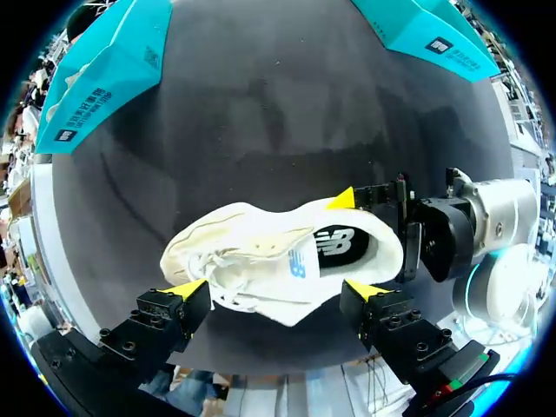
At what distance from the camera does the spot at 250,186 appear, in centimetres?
23.9 centimetres

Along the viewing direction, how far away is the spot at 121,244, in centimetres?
26.1 centimetres

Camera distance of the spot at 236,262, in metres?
0.164 metres

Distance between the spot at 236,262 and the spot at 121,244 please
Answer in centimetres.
28.6 centimetres

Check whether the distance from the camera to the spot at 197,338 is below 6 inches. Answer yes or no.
no

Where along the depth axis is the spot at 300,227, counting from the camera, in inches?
6.1 inches

